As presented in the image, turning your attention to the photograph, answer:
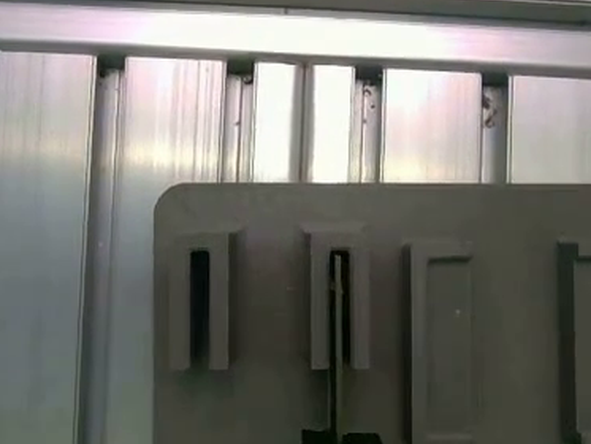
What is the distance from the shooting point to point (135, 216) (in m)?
0.19

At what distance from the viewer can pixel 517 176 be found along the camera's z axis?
0.19 meters

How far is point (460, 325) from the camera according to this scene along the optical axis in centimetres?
17.6

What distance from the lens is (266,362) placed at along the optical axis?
0.18m

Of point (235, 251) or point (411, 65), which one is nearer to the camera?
point (235, 251)

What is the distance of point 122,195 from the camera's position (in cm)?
19.1

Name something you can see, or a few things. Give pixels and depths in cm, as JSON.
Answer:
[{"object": "grey slotted holder", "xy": [312, 305], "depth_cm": 17.0}]

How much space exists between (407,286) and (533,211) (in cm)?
4.6

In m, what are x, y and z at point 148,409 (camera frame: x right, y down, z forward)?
(-0.044, 0.056, 0.187)

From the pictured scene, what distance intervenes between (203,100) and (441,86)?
74mm

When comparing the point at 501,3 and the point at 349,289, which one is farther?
the point at 501,3

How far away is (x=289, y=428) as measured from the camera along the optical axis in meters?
0.18

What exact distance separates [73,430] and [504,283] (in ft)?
0.44

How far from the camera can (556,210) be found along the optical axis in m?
0.19

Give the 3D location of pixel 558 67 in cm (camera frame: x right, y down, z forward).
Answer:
(8.3, -4.9, 19.7)

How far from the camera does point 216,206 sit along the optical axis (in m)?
0.18

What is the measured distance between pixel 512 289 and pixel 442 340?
0.092ft
